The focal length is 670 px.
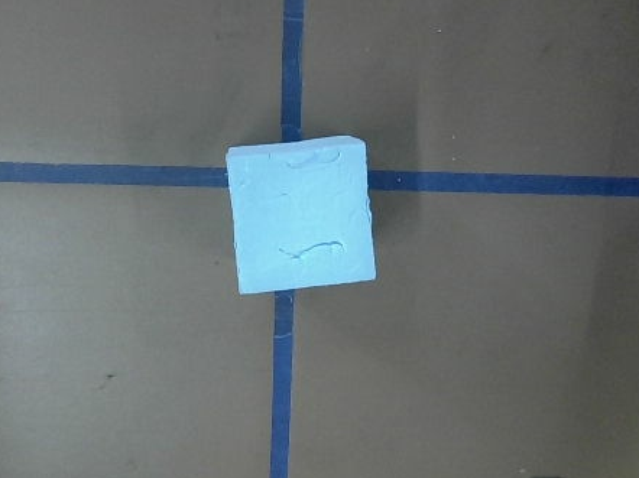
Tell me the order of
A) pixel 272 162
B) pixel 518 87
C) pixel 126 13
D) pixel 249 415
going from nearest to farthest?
pixel 272 162 < pixel 126 13 < pixel 518 87 < pixel 249 415

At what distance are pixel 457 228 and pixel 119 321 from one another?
184mm

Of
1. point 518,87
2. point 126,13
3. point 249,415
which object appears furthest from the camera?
point 249,415

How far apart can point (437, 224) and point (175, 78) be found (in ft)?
0.496

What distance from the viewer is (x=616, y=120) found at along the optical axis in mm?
346

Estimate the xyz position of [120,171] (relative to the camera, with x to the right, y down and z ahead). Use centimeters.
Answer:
(-10.0, -3.4, 33.1)

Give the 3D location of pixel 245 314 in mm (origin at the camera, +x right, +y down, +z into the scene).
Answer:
(-40, 40, 352)

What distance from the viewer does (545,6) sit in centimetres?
33.2

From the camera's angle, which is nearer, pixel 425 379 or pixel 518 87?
pixel 518 87

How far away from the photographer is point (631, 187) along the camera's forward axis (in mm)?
354

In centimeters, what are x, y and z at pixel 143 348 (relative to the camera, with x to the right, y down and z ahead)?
(-9.4, 5.9, 35.1)

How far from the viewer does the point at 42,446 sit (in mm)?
357

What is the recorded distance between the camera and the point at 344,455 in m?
0.373

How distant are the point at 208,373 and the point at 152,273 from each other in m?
0.063

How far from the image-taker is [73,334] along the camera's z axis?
1.135 feet

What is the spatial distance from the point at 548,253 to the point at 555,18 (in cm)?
11.8

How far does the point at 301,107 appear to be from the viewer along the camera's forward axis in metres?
0.332

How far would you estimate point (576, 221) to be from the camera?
0.356 meters

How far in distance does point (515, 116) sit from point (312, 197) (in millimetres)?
124

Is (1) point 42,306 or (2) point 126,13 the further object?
(1) point 42,306

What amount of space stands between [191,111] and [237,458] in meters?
0.191

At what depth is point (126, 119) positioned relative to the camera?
326mm
